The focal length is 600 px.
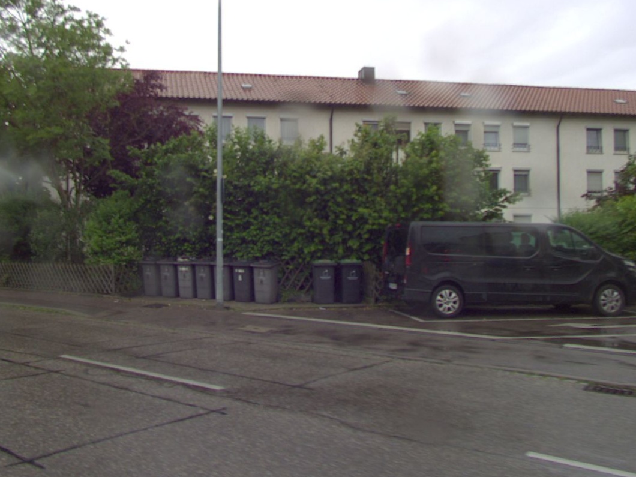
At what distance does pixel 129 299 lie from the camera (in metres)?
15.1

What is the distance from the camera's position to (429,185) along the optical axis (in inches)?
587

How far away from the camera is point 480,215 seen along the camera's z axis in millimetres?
15108

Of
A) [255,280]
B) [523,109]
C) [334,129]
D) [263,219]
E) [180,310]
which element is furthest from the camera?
[523,109]

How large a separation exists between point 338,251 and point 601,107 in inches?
1219

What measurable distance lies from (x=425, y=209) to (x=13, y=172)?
56.9 ft

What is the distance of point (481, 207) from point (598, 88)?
112 ft

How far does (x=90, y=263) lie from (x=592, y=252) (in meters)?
12.4

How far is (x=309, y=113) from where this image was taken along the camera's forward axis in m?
34.0

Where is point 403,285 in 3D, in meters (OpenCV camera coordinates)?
(1.77, 0.95, 12.97)

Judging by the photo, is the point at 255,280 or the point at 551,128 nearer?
the point at 255,280

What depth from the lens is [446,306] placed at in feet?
41.4

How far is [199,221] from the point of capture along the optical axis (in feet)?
53.9

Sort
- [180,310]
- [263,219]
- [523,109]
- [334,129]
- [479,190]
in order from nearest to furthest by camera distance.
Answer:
[180,310]
[479,190]
[263,219]
[334,129]
[523,109]

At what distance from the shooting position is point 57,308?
13540 millimetres

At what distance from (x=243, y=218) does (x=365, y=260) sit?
10.9 feet

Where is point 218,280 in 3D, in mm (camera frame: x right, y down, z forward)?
(-2594, 1057, 15262)

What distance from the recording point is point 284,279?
50.2 ft

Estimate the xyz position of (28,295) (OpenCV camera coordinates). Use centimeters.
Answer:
(-838, 161, 1654)

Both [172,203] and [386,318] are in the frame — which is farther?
[172,203]

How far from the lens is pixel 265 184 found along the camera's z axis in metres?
15.1

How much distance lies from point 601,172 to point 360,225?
29285 mm

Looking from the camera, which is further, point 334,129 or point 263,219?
point 334,129
